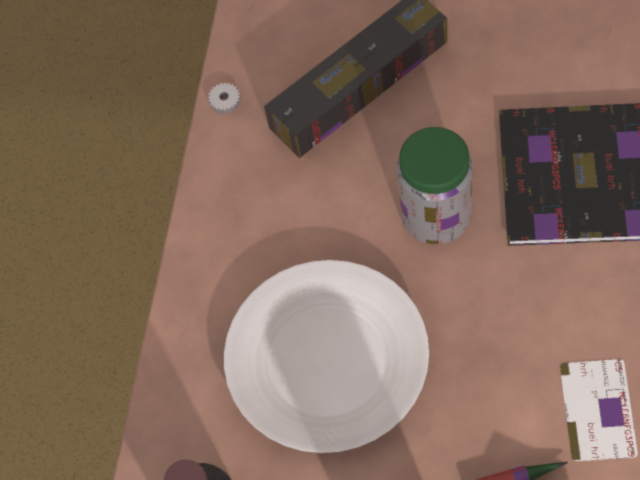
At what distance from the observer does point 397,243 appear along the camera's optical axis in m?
1.250

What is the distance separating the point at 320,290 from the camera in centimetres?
122.4

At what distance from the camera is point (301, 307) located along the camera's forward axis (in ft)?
4.014

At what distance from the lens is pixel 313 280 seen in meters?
1.224

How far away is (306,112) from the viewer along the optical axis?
126.9 cm

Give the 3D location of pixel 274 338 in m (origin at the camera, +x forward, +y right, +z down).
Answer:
(1.215, -0.040, 0.086)

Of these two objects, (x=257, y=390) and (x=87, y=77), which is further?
(x=87, y=77)

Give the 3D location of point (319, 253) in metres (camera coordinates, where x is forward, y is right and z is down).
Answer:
(1.252, 0.000, 0.012)

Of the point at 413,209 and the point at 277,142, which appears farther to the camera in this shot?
the point at 277,142

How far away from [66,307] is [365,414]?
3.295 feet

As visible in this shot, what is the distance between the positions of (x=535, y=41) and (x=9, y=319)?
1056 mm

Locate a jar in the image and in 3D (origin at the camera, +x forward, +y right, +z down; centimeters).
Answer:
(435, 185), at (114.8, 9.5, -4.5)

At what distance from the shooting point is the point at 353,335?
1210 mm

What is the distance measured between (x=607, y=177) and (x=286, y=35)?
0.342 meters

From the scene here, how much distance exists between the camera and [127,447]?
1188 millimetres

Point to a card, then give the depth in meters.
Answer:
(598, 410), 1.164 meters

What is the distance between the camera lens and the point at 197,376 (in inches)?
47.67

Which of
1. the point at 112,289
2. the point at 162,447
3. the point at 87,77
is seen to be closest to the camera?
the point at 162,447

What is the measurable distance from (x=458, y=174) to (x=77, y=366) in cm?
103.5
